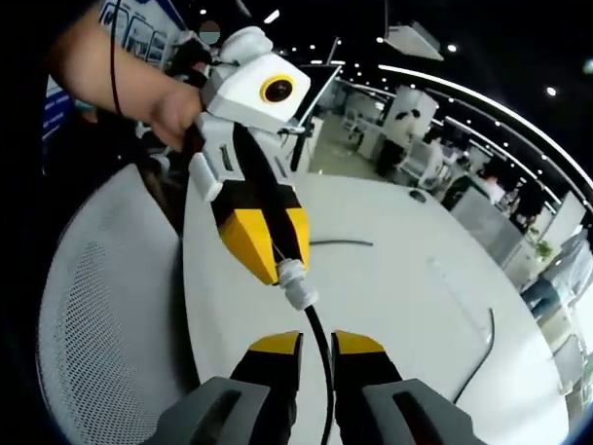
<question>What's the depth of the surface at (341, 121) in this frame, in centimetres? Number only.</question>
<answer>454.3</answer>
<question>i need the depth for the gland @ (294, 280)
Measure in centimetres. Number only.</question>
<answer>11.5</answer>
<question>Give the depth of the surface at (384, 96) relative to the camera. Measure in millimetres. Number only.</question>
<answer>4317</answer>
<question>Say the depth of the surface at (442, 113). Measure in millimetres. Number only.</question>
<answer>3649</answer>
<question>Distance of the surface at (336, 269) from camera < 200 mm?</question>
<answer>no</answer>
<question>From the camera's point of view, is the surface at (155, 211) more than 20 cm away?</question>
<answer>yes</answer>
